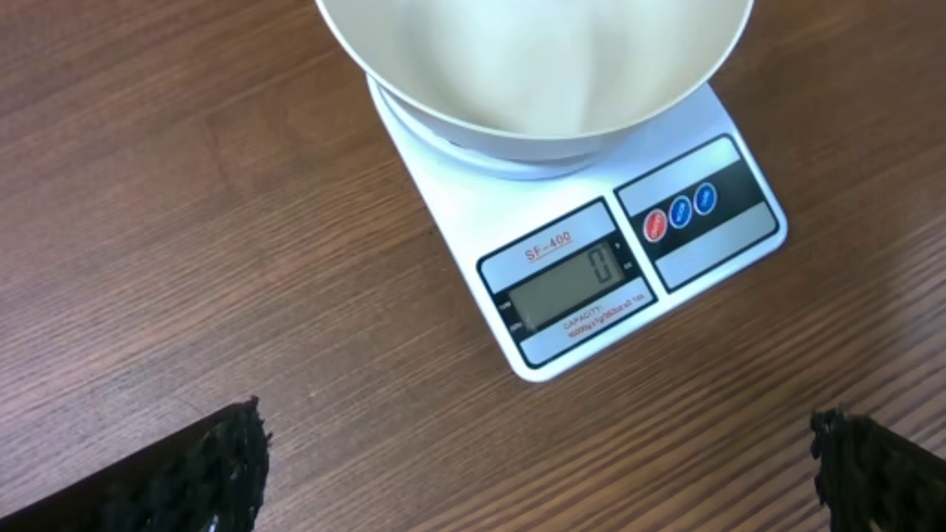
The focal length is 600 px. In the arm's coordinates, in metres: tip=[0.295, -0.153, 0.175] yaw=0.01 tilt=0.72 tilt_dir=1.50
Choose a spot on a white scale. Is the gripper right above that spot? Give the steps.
White scale: at (588, 247)
Spot straight below the gripper: (523, 406)
Offset right in the image ≈ 0.028 m
Offset up in the image ≈ 0.071 m
Image right, in the arm's axes = (cos(yaw), sin(yaw)) = (cos(0.01), sin(0.01)) = (1.000, 0.010)
Image up, in the arm's axes = (-sin(yaw), cos(yaw)) = (-0.010, 1.000)
Move = offset right · image right + offset up · image up = 0.028 · (1.000, 0.010) + 0.071 · (-0.010, 1.000) = (0.027, 0.071) m
Target = tip + move = (0.295, -0.153) + (0.027, 0.071) = (0.322, -0.082) m
Distance to move = √(0.027² + 0.071²) = 0.076 m
Lined up (within 0.02 m)? 0.076 ≥ 0.02, so no
